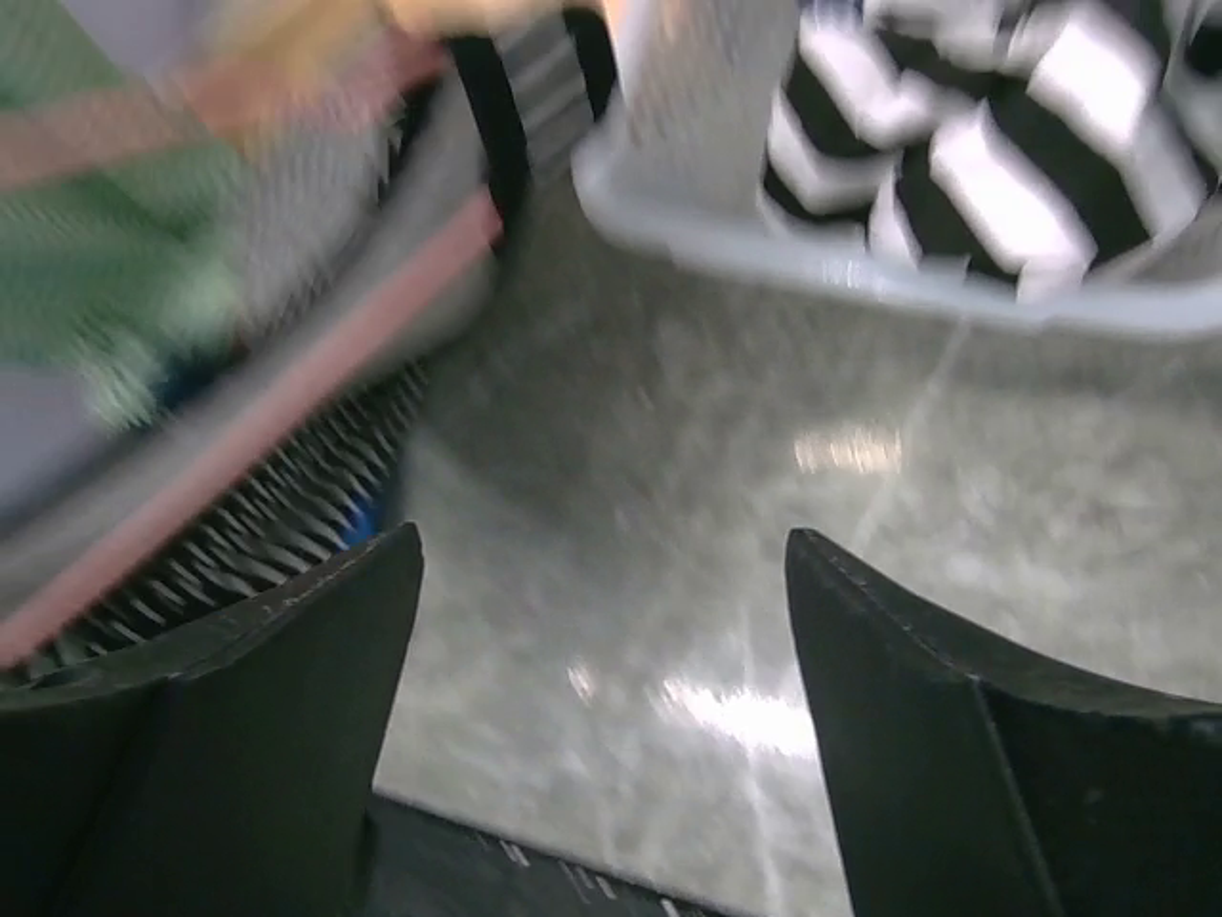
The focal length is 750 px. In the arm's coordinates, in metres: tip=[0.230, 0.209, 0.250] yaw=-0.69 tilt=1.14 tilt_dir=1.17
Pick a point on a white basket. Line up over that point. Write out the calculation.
White basket: pixel (669, 176)
Where the gripper would land: (891, 572)
Offset right in the picture ≈ -0.072 m
Offset up in the picture ≈ 0.184 m
Picture right, in the arm's axes = (cos(yaw), sin(yaw)) = (cos(-0.69), sin(-0.69)) = (0.771, -0.637)
Picture up, in the arm's axes = (-sin(yaw), cos(yaw)) = (0.637, 0.771)
Move = offset right × picture right + offset up × picture up = -0.072 × (0.771, -0.637) + 0.184 × (0.637, 0.771) = (0.062, 0.188) m
New position = tip + move = (0.230, 0.209) + (0.062, 0.188) = (0.292, 0.397) m
Distance to move = √(0.062² + 0.188²) = 0.198 m
Lined up already (within 0.02 m)? 0.198 ≥ 0.02, so no
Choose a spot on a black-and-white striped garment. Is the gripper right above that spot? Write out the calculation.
Black-and-white striped garment: pixel (1012, 148)
Where the gripper would land: (891, 572)
Offset right in the picture ≈ 0.075 m
Offset up in the picture ≈ 0.119 m
Picture right, in the arm's axes = (cos(yaw), sin(yaw)) = (cos(-0.69), sin(-0.69)) = (0.771, -0.637)
Picture up, in the arm's axes = (-sin(yaw), cos(yaw)) = (0.637, 0.771)
Move = offset right × picture right + offset up × picture up = 0.075 × (0.771, -0.637) + 0.119 × (0.637, 0.771) = (0.134, 0.044) m
New position = tip + move = (0.230, 0.209) + (0.134, 0.044) = (0.364, 0.253) m
Distance to move = √(0.134² + 0.044²) = 0.141 m
Lined up (within 0.02 m)? 0.141 ≥ 0.02, so no
